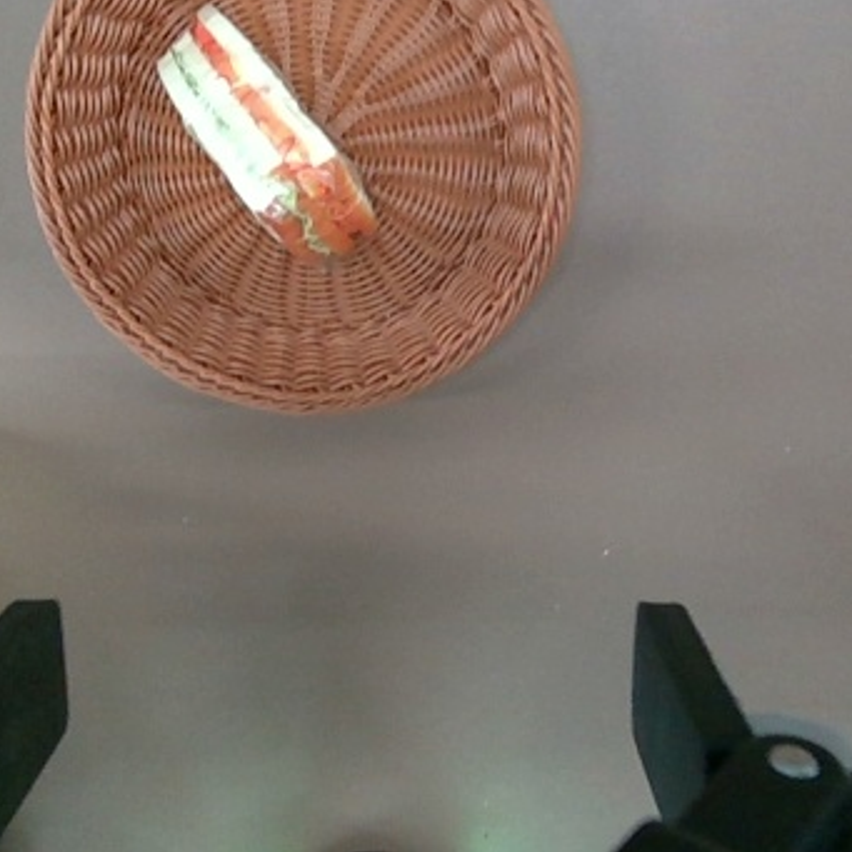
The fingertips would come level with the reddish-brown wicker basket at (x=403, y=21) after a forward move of 403 mm.
